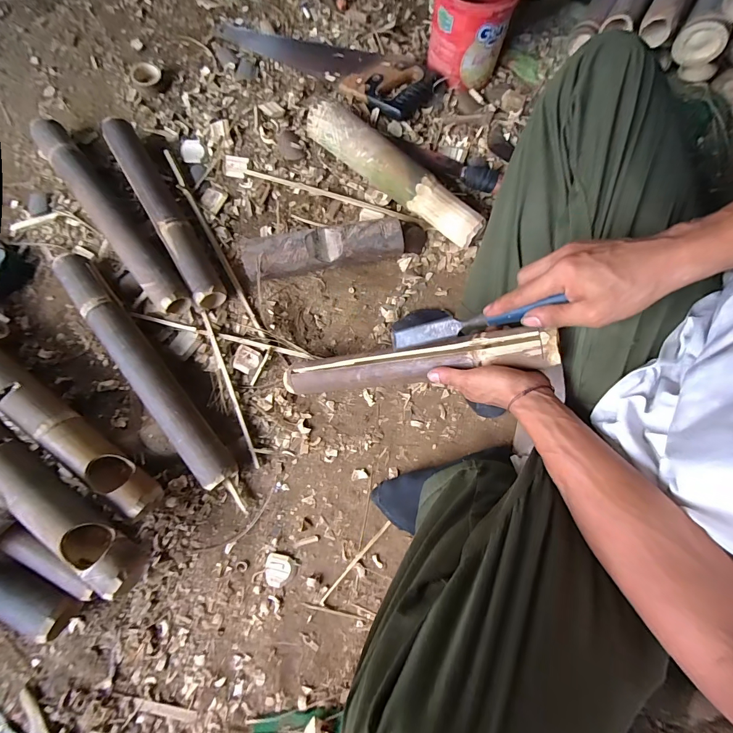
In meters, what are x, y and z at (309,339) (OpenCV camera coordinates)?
(-0.101, -0.048, 0.626)

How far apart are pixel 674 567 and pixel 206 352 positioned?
0.642 metres

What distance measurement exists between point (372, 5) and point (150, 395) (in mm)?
894

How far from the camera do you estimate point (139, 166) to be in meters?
0.612

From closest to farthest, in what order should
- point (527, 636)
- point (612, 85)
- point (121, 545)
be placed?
point (527, 636) < point (612, 85) < point (121, 545)

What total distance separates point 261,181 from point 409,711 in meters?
0.748

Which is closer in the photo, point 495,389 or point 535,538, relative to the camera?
point 535,538

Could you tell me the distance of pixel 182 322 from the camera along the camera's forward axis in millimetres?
624

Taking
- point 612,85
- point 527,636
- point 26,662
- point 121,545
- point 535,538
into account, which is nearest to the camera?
point 527,636

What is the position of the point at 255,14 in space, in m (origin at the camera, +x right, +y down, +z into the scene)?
(-0.237, -0.752, 0.759)

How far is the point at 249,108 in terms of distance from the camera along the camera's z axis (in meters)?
0.696

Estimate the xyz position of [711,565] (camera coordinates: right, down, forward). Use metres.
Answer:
(0.238, 0.137, 0.245)

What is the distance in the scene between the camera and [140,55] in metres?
0.734

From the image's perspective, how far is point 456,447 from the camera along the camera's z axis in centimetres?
59.9

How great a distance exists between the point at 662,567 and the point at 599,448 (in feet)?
0.331

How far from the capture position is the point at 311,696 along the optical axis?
1.741 feet

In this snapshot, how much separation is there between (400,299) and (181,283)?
369 millimetres

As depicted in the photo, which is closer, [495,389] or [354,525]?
[495,389]

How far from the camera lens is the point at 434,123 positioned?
68.2 centimetres

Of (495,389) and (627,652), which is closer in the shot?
(627,652)

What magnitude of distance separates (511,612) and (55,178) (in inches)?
37.87

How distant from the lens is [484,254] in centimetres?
51.8

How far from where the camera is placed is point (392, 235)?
59.7cm
